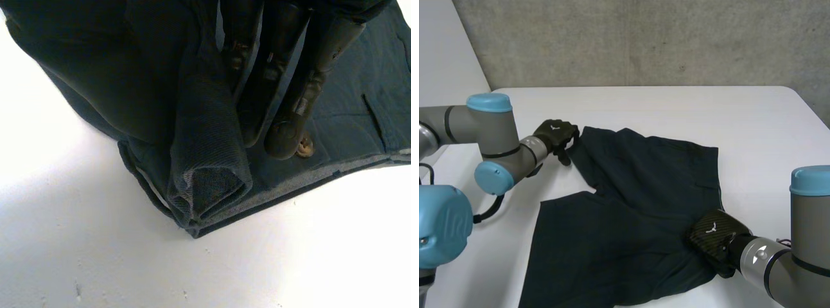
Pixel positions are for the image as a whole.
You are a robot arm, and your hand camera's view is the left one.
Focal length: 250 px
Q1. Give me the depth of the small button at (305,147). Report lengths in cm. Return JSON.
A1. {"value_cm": 17.1}

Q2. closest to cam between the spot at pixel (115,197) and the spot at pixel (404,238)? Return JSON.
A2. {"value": "spot at pixel (115,197)"}

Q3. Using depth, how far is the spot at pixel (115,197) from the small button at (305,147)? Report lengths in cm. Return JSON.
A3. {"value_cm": 12.4}

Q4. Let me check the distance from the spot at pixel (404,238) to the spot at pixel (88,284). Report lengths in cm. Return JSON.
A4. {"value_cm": 22.1}

